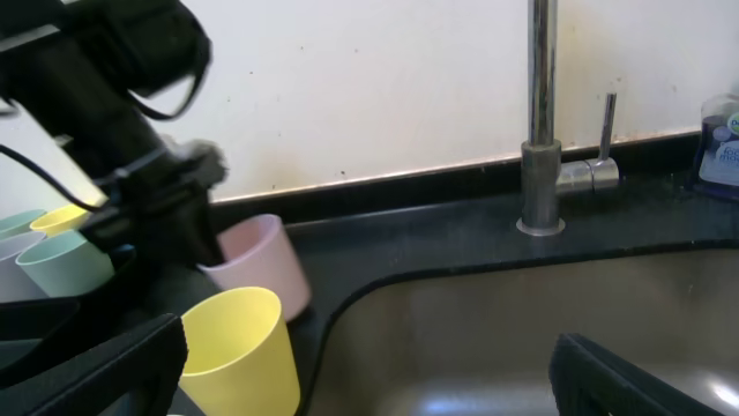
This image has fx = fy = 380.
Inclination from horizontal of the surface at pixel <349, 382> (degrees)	83
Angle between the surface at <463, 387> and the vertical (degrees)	43
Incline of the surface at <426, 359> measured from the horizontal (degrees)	81
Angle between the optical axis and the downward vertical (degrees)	63
